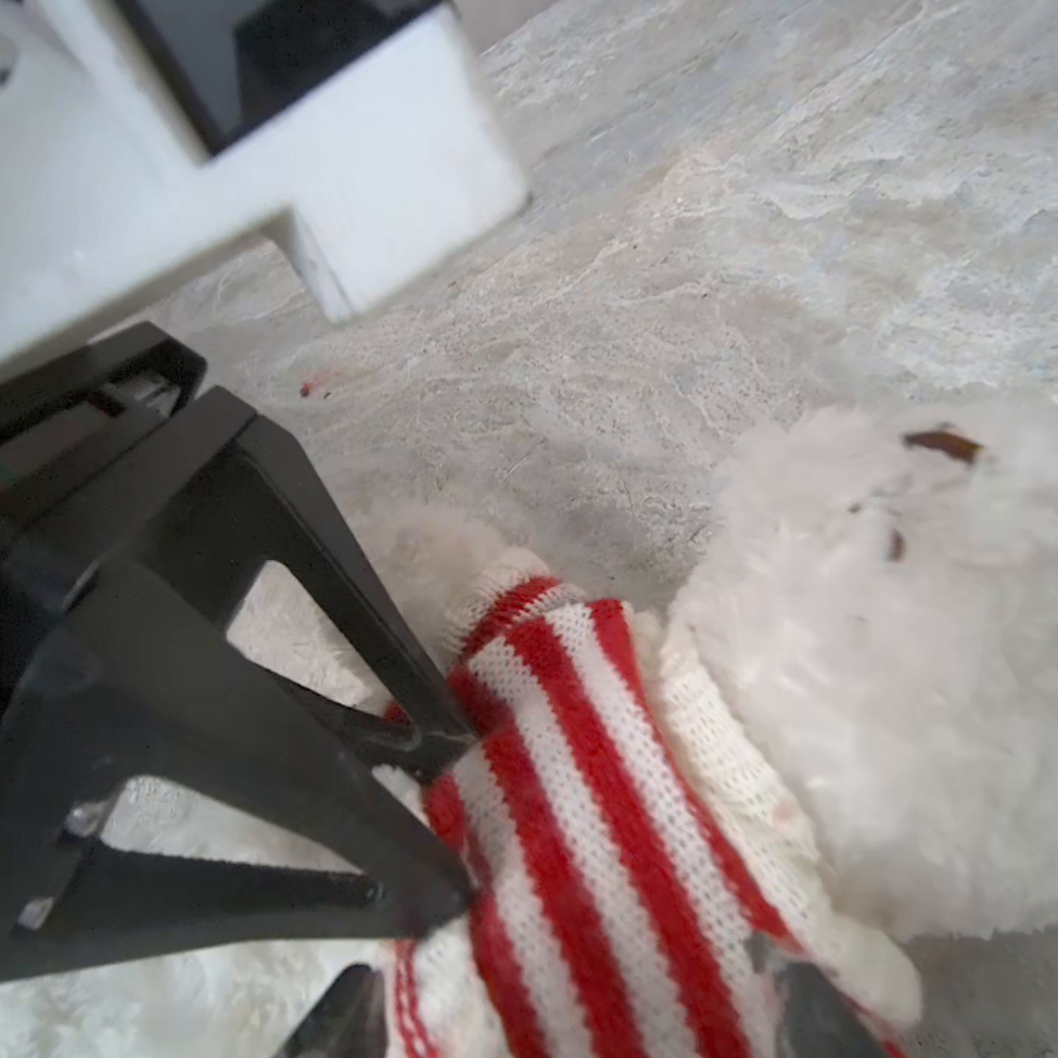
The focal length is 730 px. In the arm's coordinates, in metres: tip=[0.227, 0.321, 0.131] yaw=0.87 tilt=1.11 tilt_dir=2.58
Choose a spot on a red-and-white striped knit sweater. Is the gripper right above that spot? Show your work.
Red-and-white striped knit sweater: pixel (584, 1016)
Spot straight below the gripper: (613, 1038)
Offset right in the picture ≈ -0.005 m
Offset up in the picture ≈ 0.004 m
Picture right, in the arm's axes = (cos(yaw), sin(yaw)) = (cos(0.87), sin(0.87)) = (0.645, 0.764)
Picture up, in the arm's axes = (-sin(yaw), cos(yaw)) = (-0.764, 0.645)
Move = offset right · picture right + offset up · picture up = -0.005 · (0.645, 0.764) + 0.004 · (-0.764, 0.645) = (-0.006, -0.001) m
Target = tip + move = (0.227, 0.321) + (-0.006, -0.001) = (0.221, 0.320) m
Distance to move = √((-0.006)² + (-0.001)²) = 0.006 m
Lined up (within 0.02 m)? 0.006 < 0.02, so yes
